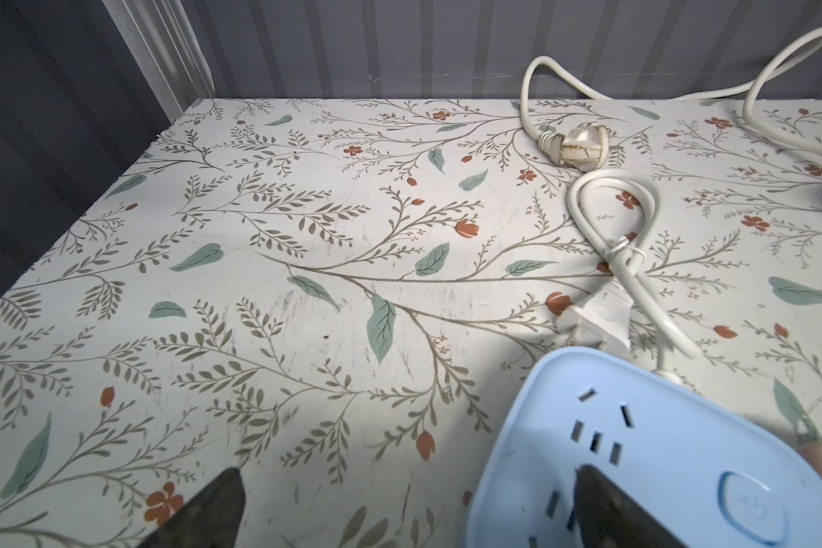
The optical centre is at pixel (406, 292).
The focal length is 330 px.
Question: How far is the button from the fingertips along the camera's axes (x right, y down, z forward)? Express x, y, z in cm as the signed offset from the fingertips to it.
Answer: (10.5, 0.9, 0.7)

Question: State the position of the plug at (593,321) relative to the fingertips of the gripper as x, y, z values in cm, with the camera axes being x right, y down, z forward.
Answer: (8.7, -3.9, 6.2)

